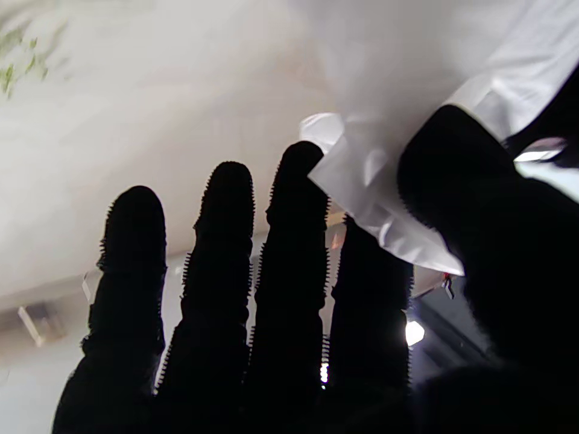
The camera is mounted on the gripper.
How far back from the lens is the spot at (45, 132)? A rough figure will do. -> About 20 in from the camera.
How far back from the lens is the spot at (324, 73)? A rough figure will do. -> About 26 in from the camera.
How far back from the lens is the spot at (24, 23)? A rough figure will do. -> About 17 in from the camera.
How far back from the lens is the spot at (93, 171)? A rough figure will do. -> About 23 in from the camera.
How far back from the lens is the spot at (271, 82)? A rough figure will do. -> About 25 in from the camera.
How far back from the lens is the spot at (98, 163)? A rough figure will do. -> About 23 in from the camera.
